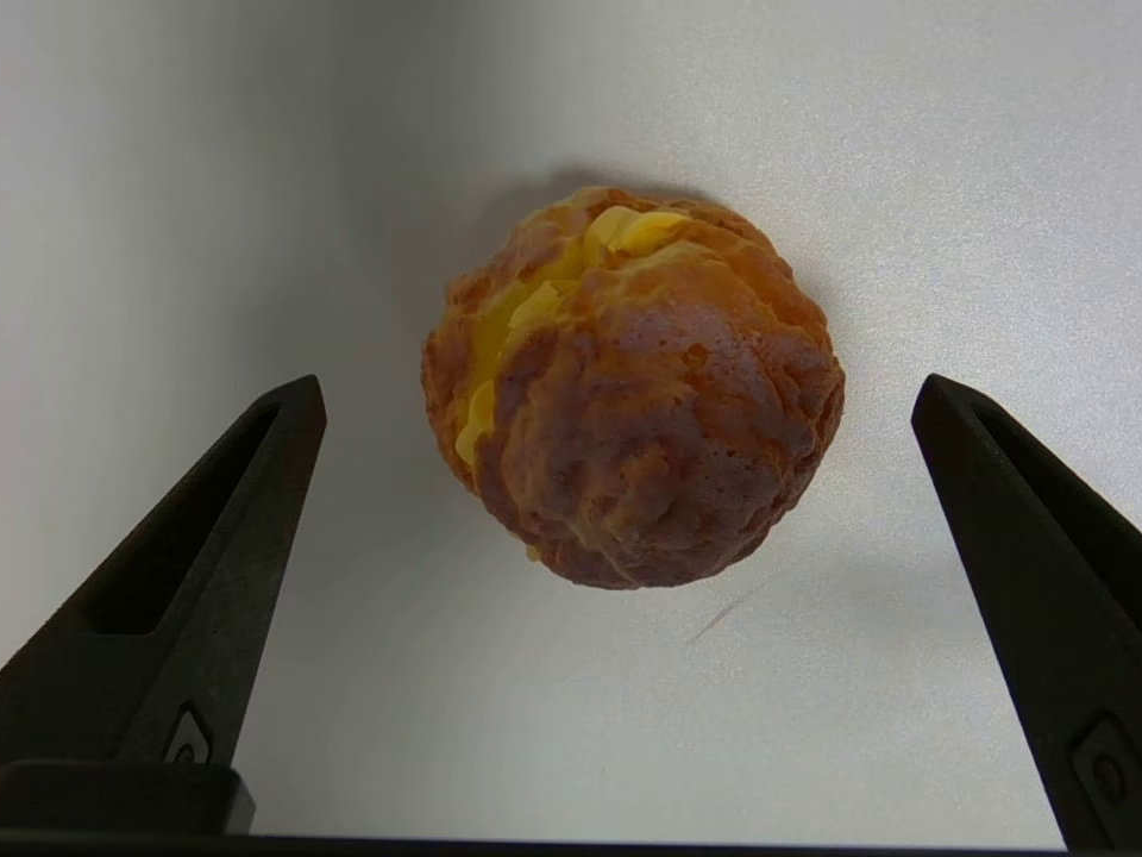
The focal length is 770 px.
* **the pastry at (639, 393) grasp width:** 6.6 centimeters
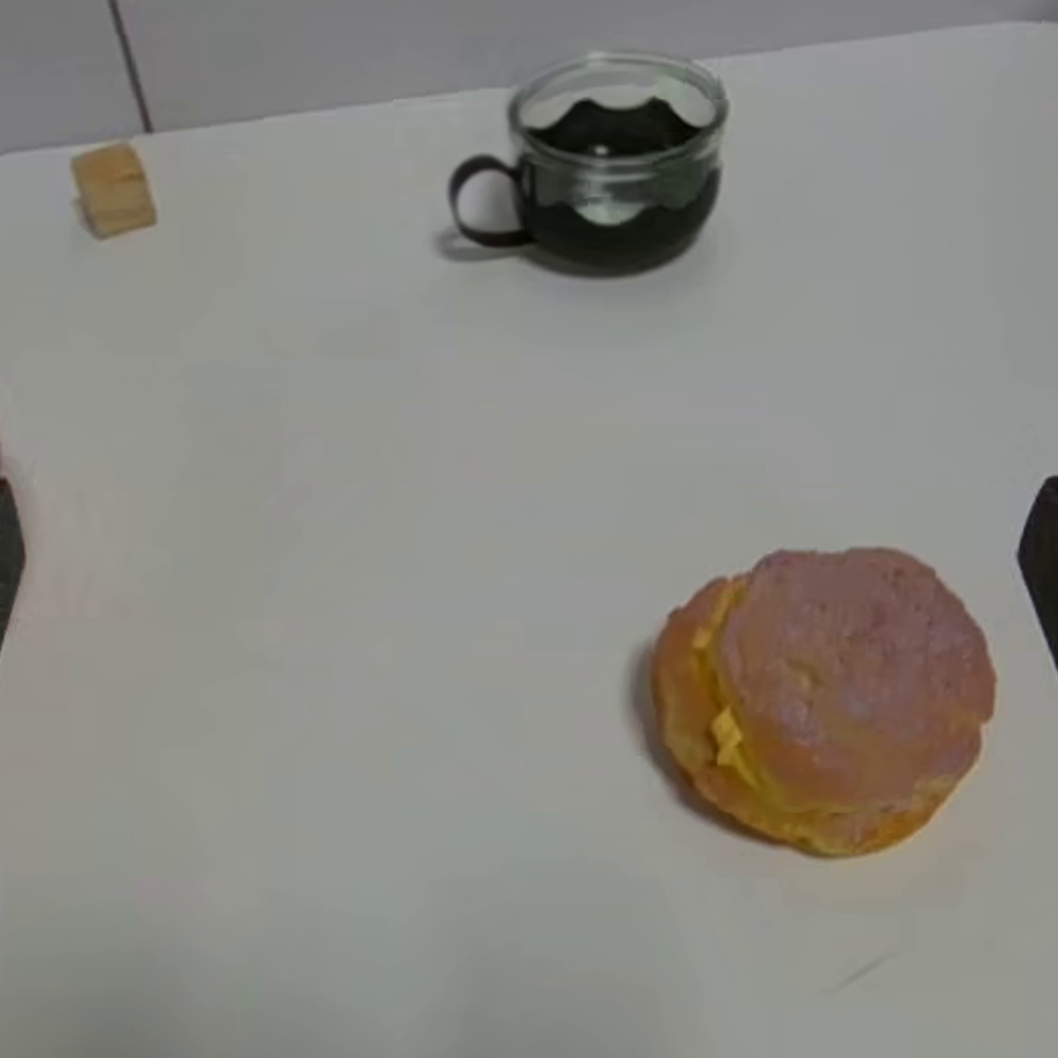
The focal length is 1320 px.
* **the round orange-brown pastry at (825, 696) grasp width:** 7.8 centimeters
